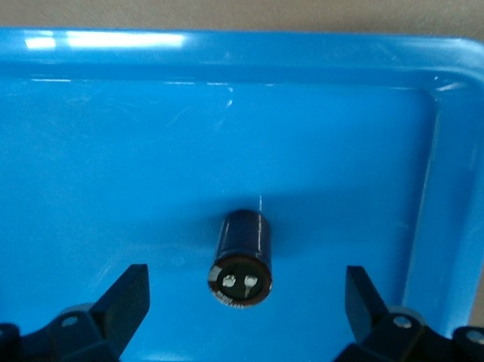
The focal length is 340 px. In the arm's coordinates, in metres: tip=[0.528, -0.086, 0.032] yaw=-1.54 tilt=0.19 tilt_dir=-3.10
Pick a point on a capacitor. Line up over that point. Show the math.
Capacitor: pixel (241, 258)
Spot straight below the gripper: (247, 284)
Gap right in the picture ≈ -0.001 m
Gap up in the picture ≈ 0.022 m
Picture right, in the arm's axes = (cos(yaw), sin(yaw)) = (cos(-1.54), sin(-1.54)) = (0.031, -1.000)
Picture up, in the arm's axes = (-sin(yaw), cos(yaw)) = (1.000, 0.031)
Move = gap right * picture right + gap up * picture up = -0.001 * (0.031, -1.000) + 0.022 * (1.000, 0.031) = (0.022, 0.002) m
Goal = tip + move = (0.528, -0.086) + (0.022, 0.002) = (0.550, -0.084) m
Distance to move = sqrt(0.022^2 + 0.002^2) = 0.022 m
Already lined up (within 0.02 m)? 0.022 >= 0.02, so no
